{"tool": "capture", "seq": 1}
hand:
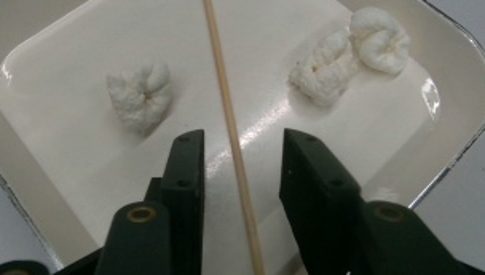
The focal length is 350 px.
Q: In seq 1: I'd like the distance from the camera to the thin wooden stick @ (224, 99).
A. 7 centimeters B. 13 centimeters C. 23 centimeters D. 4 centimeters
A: B.
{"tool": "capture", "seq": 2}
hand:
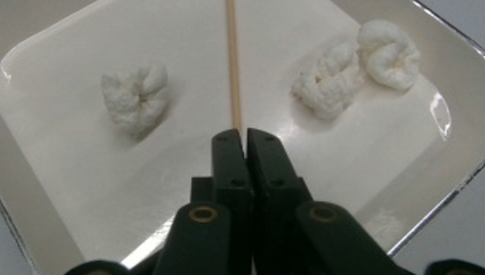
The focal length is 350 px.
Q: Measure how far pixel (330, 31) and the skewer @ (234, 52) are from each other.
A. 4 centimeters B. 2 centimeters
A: A.
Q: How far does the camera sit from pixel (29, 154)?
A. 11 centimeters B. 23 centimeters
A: A.
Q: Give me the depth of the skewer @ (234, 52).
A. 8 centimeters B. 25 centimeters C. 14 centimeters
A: C.
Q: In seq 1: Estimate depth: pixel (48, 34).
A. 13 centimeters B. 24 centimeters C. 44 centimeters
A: A.
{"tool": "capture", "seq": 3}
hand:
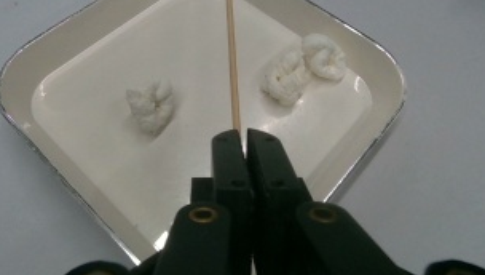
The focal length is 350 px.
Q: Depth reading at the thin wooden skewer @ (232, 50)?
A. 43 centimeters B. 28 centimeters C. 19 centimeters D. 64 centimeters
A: C.
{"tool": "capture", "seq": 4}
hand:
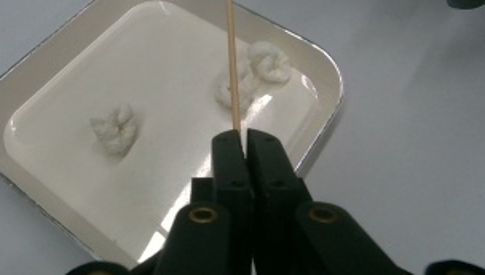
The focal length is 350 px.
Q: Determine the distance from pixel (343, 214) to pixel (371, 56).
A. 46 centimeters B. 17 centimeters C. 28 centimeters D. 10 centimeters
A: B.
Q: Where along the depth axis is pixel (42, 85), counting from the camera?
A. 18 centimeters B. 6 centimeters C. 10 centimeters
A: A.
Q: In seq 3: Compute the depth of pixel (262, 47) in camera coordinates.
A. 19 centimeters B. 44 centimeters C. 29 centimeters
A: A.
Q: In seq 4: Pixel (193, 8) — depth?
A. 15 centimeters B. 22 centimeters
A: B.
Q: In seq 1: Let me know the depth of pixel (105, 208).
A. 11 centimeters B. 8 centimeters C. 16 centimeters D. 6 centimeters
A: A.
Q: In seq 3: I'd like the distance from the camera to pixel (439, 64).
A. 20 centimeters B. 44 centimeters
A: A.
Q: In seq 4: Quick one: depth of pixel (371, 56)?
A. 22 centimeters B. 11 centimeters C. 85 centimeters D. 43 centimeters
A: A.
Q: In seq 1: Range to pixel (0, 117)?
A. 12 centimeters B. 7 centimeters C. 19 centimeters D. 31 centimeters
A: A.
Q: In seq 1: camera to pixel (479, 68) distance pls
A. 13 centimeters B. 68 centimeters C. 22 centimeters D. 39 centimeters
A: A.
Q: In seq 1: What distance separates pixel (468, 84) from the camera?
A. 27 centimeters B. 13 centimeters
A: B.
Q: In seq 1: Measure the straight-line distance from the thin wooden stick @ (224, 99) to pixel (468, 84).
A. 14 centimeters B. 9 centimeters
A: B.
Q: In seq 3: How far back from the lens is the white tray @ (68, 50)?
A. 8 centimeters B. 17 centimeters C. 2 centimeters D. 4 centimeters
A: B.
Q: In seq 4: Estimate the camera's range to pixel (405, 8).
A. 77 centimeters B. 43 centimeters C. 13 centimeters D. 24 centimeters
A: D.
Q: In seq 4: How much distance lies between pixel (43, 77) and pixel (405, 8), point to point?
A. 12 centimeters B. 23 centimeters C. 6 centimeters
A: B.
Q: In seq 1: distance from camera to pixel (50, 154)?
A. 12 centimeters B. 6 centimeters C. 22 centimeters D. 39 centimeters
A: A.
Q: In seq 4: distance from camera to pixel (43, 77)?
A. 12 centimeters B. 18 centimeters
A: B.
